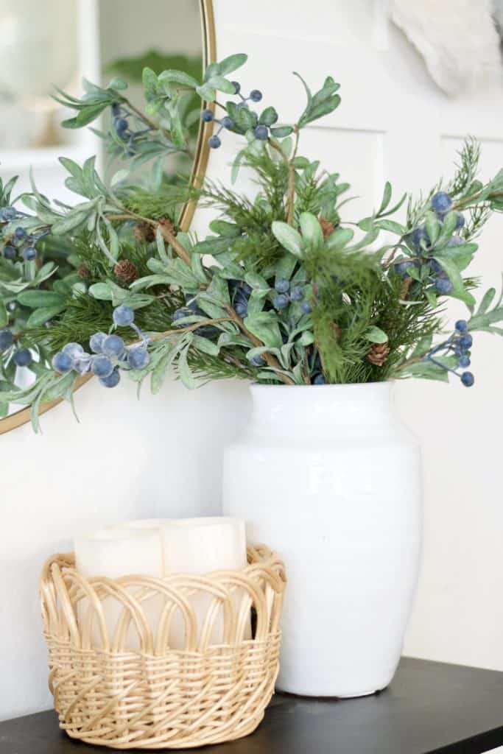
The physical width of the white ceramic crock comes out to 0.6 ft.
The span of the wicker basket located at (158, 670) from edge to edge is 0.7 ft.
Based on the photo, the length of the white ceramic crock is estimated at 1.0 ft.
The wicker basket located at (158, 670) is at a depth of 5.0 ft.
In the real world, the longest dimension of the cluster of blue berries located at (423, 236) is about 0.3 ft.
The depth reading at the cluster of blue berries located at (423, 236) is 5.3 ft.
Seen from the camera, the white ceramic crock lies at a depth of 5.5 ft.
